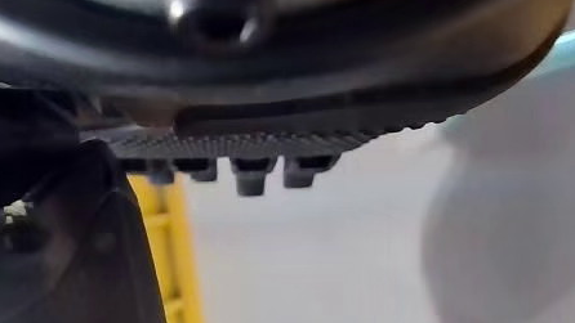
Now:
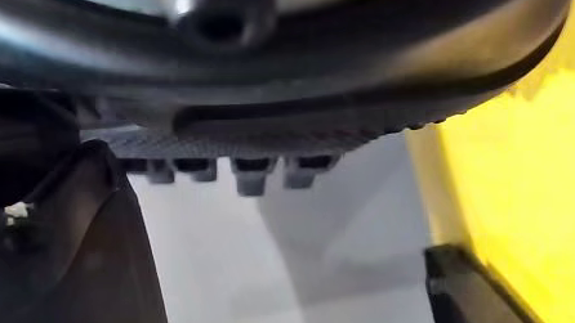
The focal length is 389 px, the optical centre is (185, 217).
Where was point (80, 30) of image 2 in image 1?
moved
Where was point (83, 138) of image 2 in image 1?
on the gripper
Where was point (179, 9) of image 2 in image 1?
moved
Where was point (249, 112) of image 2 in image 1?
on the gripper
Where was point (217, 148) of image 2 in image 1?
on the gripper
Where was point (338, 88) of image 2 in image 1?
on the gripper
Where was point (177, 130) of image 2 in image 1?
on the gripper
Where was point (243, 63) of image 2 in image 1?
on the gripper
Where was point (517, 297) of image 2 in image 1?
out of view
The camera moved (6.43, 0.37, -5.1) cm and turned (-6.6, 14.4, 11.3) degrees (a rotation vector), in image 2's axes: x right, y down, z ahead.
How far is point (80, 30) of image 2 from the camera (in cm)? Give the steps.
Same point in image 1: it moved, so can't triangulate
Estimated depth ≈ 5.7 cm
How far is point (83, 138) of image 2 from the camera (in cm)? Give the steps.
Same point in image 1: it moves with the camera, so can't triangulate
Estimated depth ≈ 7.4 cm
